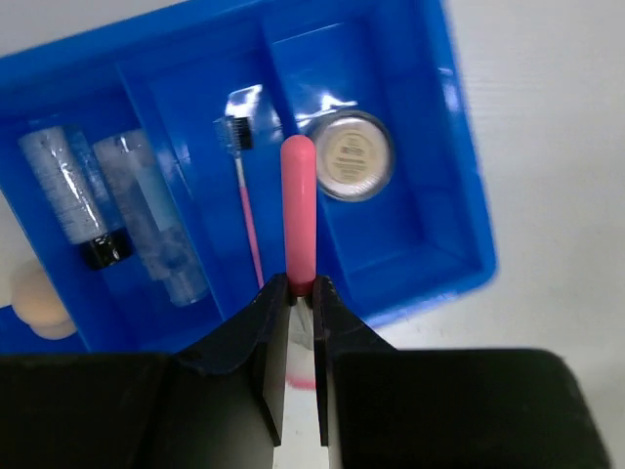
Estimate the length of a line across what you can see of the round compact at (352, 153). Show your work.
True size ~ 6.0 cm
Edges: (346, 113), (361, 200)
Size in pixels = sqrt((361 - 346)**2 + (200 - 113)**2) = 88 px
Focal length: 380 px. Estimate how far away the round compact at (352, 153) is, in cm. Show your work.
Depth = focal length * true size / size in pixels = 380 * 6.0 / 88 = 25.9 cm
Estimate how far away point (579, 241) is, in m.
0.34
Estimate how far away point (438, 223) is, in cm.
27.3
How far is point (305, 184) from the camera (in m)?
0.13
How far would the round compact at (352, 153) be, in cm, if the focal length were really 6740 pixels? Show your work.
Depth = focal length * true size / size in pixels = 6740 * 6.0 / 88 = 459.5 cm
